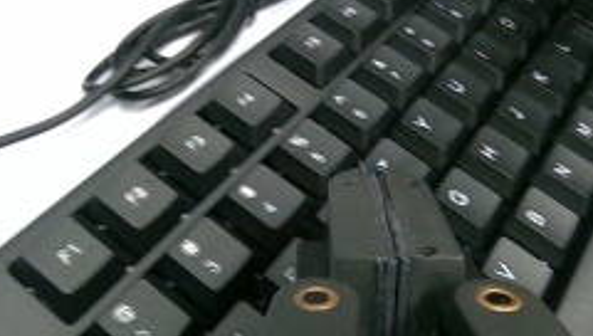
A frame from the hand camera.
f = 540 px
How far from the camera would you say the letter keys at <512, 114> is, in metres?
0.150 m, roughly.

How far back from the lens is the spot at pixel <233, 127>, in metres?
Depth: 0.138 m.

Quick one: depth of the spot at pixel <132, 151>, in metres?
Estimated at 0.132 m.

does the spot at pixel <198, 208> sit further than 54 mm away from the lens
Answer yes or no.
yes

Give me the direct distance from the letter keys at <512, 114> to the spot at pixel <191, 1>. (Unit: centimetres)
Close to 10.7 cm.

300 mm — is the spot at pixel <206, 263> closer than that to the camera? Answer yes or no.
yes

